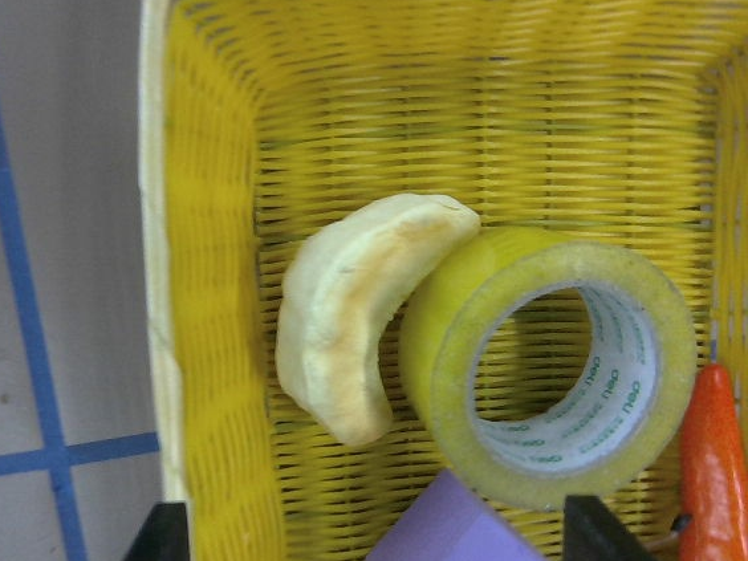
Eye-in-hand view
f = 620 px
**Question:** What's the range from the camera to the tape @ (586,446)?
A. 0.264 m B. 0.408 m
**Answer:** A.

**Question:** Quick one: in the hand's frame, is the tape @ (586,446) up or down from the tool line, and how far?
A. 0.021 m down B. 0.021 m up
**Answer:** A.

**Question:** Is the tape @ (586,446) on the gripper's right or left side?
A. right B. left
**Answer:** A.

